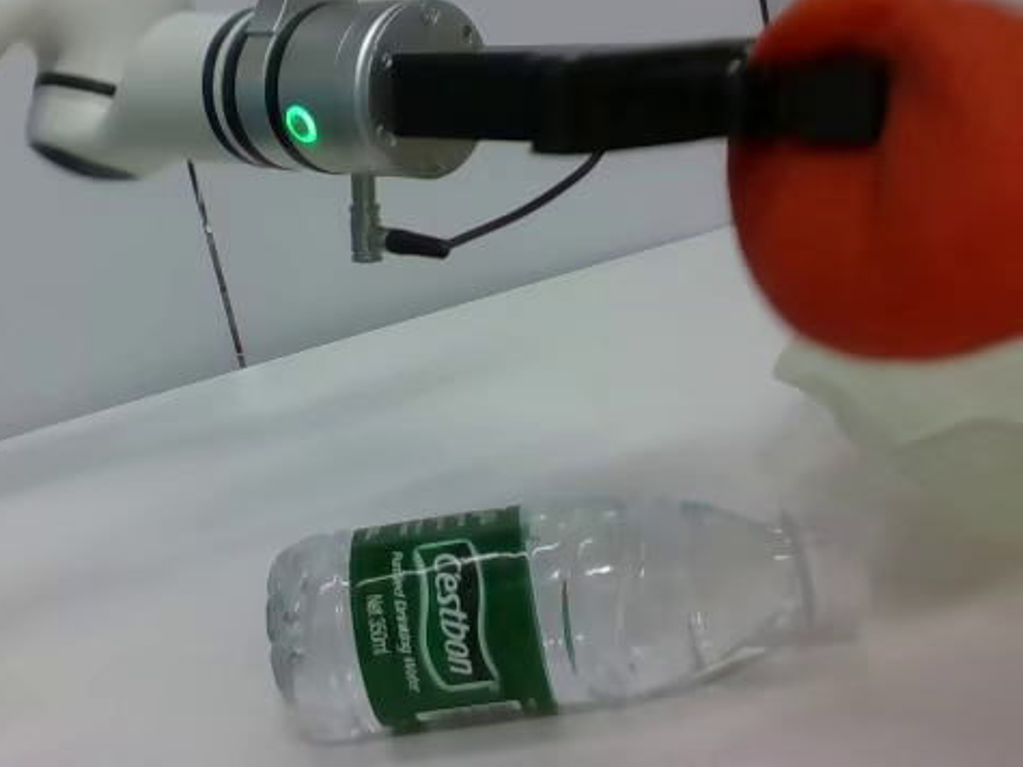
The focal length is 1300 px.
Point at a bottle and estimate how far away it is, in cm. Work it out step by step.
Location: (528, 610)
Opposite edges: (271, 644), (846, 568)
Size in pixels = sqrt((846 - 271)**2 + (644 - 568)**2) = 580 px
Real size ~ 17.5 cm
Depth = focal length * real size / size in pixels = 1300 * 17.5 / 580 = 39.2 cm
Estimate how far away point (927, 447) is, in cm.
41.4
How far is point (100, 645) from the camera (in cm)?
51.8
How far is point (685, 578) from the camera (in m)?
0.386
